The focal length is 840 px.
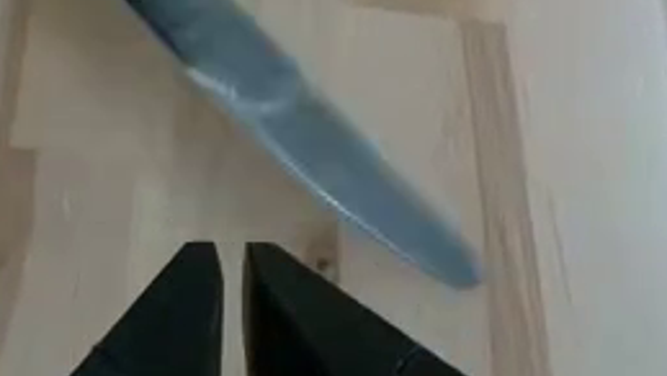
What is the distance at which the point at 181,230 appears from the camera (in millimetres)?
173

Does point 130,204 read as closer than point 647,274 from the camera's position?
Yes

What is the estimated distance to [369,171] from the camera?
0.187 metres

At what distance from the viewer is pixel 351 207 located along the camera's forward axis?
18.3 centimetres

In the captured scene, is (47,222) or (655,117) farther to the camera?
(655,117)

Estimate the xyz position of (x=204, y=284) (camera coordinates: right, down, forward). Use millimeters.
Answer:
(-14, 10, 91)

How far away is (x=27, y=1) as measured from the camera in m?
0.183

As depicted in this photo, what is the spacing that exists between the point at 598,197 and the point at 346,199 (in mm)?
61

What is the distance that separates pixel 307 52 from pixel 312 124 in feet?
0.071

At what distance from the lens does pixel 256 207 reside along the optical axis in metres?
0.180

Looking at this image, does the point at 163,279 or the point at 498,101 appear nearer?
the point at 163,279

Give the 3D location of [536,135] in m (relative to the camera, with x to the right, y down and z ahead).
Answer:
(0.046, -0.013, 0.208)

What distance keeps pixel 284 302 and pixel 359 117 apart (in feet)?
0.367

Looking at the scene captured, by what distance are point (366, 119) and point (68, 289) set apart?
7.8cm

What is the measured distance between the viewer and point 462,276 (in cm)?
18.8

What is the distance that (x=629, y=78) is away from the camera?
0.731ft

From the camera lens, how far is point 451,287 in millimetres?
186

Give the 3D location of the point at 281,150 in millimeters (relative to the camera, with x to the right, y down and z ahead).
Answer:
(-12, -8, 182)

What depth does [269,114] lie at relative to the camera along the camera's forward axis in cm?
18.4

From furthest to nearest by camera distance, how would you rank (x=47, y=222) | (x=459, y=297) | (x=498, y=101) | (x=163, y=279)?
(x=498, y=101) → (x=459, y=297) → (x=47, y=222) → (x=163, y=279)

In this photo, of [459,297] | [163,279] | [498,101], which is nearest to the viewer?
[163,279]

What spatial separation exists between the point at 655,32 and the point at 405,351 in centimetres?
17.8

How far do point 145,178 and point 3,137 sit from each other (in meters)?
0.031
